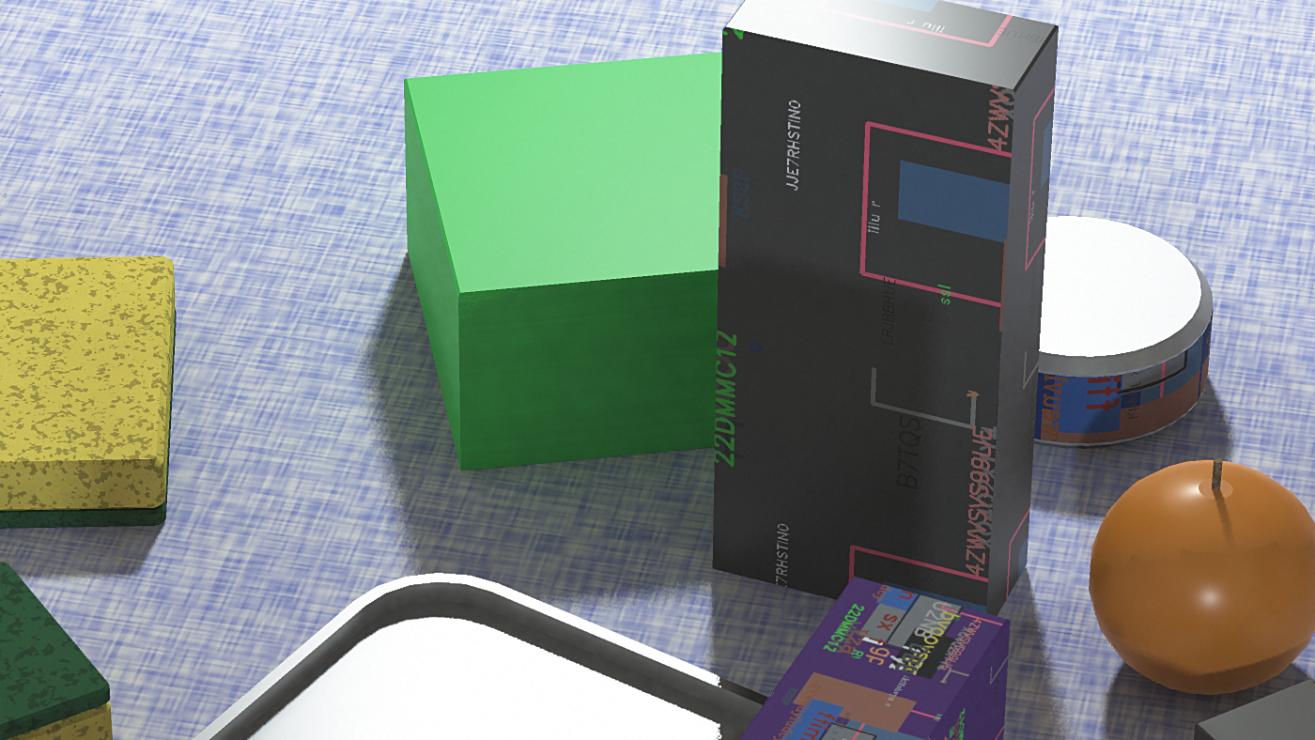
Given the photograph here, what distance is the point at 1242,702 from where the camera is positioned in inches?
63.81

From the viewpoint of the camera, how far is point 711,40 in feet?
6.281

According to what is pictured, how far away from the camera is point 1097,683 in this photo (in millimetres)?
1628

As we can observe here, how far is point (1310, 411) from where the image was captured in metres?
1.739

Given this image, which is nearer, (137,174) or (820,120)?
(820,120)

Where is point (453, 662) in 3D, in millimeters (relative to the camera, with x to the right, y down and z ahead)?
(-60, 86, 1628)

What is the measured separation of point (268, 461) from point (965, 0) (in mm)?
355

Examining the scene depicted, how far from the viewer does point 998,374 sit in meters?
1.589

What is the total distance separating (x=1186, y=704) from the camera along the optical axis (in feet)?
5.314

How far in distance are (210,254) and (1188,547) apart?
0.379 metres

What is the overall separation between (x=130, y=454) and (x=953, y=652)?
0.397 m

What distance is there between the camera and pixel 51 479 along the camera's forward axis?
167.3cm

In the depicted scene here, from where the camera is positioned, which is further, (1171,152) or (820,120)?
(1171,152)

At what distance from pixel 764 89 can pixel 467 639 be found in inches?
7.62

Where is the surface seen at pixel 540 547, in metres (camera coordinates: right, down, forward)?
(-0.035, 0.054, 1.679)

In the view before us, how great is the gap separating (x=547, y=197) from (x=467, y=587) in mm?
137

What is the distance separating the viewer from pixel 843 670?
53.09 inches

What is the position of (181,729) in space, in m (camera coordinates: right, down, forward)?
(-0.137, 0.104, 1.607)

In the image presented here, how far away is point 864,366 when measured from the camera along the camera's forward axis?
63.22 inches
